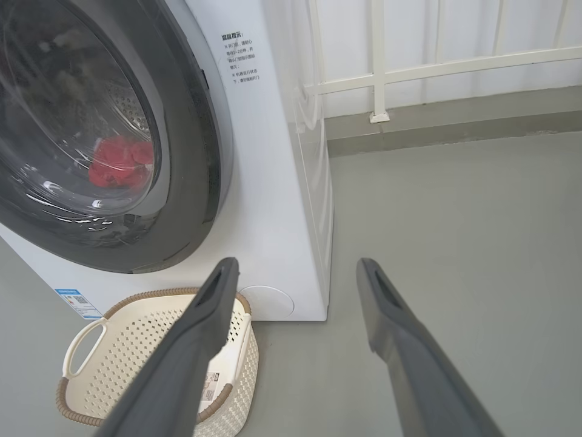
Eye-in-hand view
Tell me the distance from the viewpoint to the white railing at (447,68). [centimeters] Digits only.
102.5
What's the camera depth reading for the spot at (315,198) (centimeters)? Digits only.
50.2
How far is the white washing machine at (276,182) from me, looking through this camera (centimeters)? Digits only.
38.5
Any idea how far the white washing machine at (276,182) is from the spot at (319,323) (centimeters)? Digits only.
31.5
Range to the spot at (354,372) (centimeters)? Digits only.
48.1
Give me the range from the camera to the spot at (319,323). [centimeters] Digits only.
56.8
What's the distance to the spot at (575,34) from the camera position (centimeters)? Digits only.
93.4
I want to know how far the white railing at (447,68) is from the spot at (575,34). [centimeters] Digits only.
40.8
